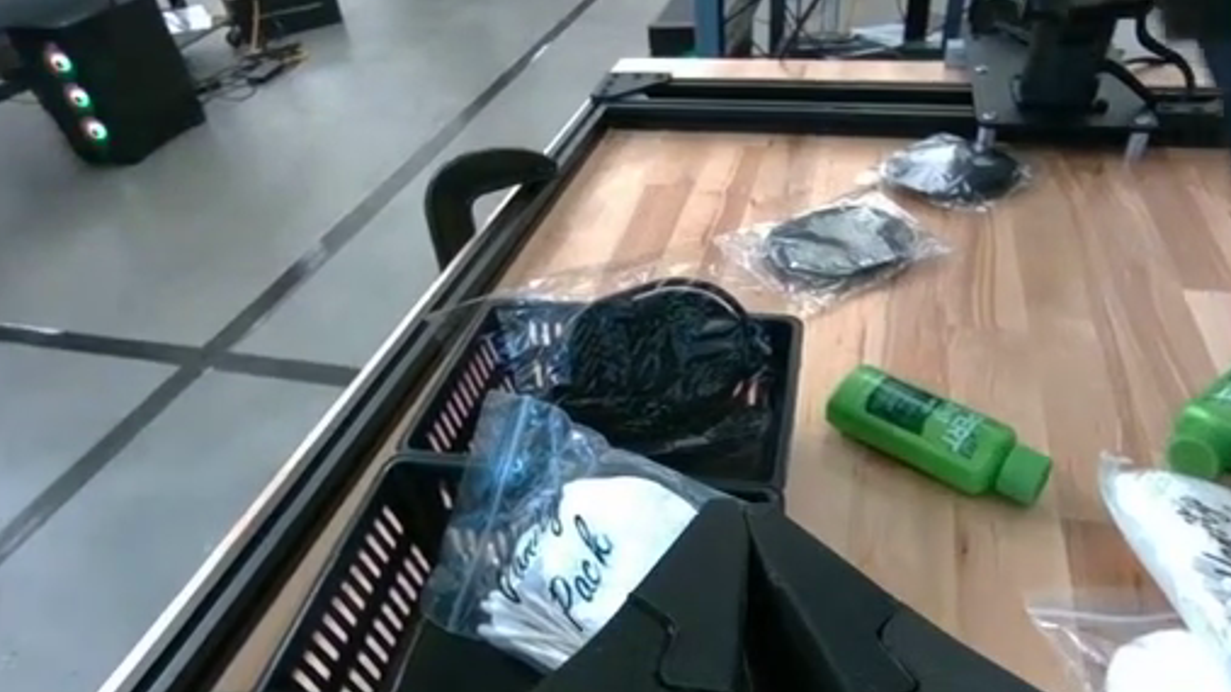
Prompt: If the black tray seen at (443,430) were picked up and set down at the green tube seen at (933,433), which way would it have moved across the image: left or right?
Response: right

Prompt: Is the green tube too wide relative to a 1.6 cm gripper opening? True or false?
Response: true

